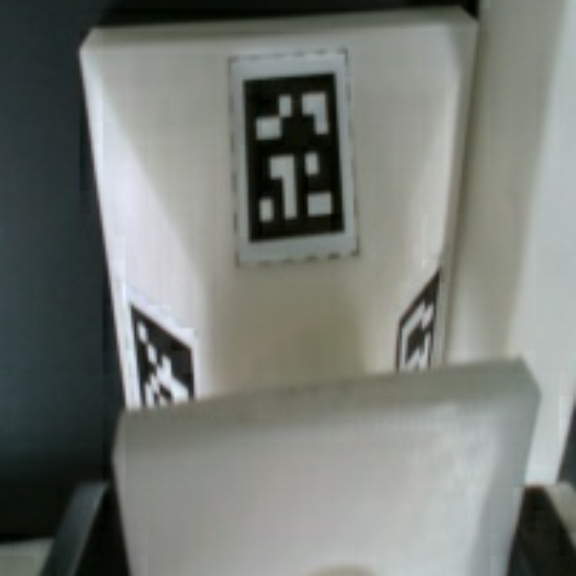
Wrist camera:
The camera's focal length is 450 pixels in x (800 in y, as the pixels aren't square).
point (320, 138) depth estimate = 93 millimeters
point (121, 18) depth from viewpoint = 100 millimeters
lens-to-point (486, 312) distance = 99 millimeters
point (412, 454) or point (317, 266) farther away = point (317, 266)
dist point (15, 49) to point (320, 138) = 68 millimeters
point (152, 232) observed depth = 94 millimeters
